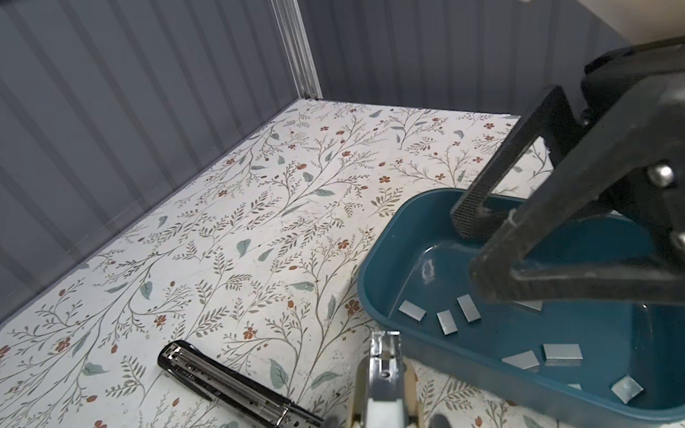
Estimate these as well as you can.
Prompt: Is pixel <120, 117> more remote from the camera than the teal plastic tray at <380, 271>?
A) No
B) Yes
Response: B

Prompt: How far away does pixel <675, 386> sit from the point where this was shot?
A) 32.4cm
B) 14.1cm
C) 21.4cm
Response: C

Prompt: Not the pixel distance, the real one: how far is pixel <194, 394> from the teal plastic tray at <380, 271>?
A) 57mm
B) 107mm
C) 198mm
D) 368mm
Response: C

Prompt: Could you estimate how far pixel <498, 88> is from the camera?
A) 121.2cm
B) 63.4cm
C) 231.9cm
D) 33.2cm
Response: B

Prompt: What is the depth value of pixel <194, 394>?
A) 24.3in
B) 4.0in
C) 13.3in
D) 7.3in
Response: C

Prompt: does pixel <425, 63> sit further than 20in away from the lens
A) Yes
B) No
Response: A

